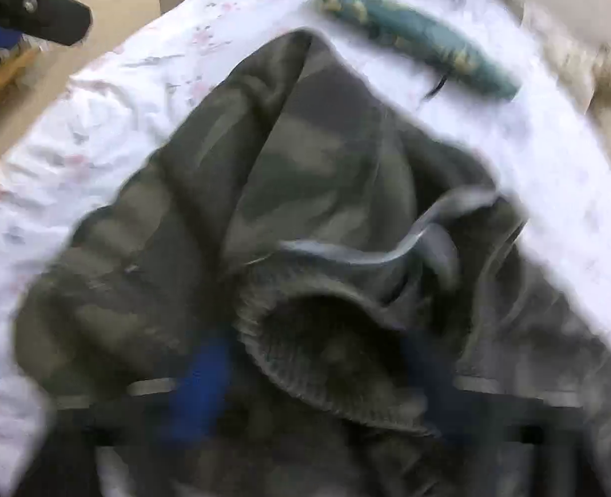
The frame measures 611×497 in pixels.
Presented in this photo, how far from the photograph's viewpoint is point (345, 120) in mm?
153

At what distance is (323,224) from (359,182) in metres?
0.03

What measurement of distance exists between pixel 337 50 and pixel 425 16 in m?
0.16

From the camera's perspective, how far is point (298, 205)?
13.9cm

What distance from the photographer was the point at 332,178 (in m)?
0.14

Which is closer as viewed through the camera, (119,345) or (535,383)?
(119,345)

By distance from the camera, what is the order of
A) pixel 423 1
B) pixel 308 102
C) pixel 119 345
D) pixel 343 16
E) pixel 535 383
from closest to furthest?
pixel 119 345, pixel 308 102, pixel 535 383, pixel 343 16, pixel 423 1

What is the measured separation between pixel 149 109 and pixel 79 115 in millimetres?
72

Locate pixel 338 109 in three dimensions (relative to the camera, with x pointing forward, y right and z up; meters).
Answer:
(0.153, 0.017, 0.075)

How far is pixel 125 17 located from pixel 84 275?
1713 mm

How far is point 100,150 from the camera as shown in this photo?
0.666 feet

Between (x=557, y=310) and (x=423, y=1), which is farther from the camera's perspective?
(x=423, y=1)

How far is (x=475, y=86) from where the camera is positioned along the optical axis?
344 millimetres

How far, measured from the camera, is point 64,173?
0.19 metres

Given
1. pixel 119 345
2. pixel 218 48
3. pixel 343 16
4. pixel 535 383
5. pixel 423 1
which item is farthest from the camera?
pixel 423 1

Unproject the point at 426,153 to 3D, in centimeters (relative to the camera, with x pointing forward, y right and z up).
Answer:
(17.1, 7.4, 5.8)

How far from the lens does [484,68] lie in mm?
305

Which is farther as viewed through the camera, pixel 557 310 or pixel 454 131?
pixel 454 131

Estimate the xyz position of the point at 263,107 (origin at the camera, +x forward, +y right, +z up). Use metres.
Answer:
(0.171, -0.026, 0.085)

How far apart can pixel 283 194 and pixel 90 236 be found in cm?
11.4

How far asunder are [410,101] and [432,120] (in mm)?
34

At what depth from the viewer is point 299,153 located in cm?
14.6

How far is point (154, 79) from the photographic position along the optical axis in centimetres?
23.9
